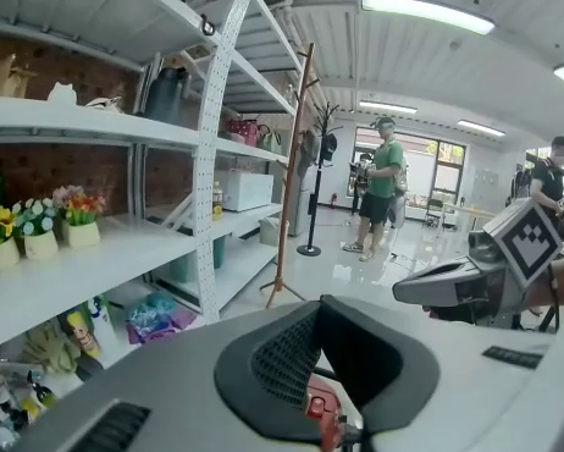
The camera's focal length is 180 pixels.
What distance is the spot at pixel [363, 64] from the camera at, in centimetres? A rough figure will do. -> 216
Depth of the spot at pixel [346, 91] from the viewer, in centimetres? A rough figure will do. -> 314
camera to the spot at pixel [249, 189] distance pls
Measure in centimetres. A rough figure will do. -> 125
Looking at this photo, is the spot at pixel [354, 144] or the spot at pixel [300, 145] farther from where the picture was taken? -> spot at pixel [354, 144]
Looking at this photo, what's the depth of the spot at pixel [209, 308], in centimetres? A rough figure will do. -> 93
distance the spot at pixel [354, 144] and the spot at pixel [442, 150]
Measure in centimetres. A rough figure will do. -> 262
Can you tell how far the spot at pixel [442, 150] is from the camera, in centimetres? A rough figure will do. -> 365
